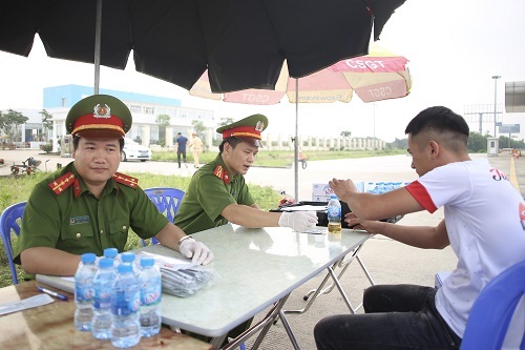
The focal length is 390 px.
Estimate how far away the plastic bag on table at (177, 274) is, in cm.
133.4
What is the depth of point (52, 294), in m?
1.330
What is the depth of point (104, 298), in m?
1.005
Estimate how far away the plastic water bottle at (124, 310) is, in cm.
96.5
